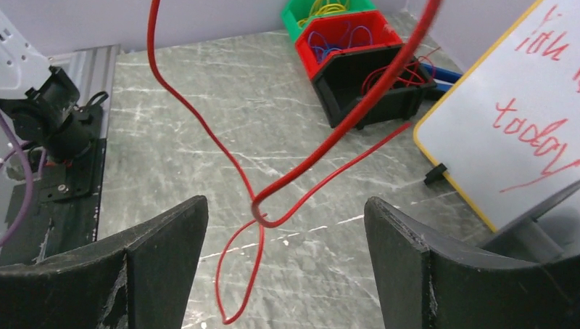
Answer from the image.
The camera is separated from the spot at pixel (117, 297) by 7.6 cm.
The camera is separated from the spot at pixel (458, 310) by 6.2 cm.
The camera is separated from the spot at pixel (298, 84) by 62.8 cm.
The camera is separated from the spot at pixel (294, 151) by 53.0 cm.
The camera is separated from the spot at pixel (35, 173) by 49.5 cm.
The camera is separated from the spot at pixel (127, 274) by 8.0 cm.
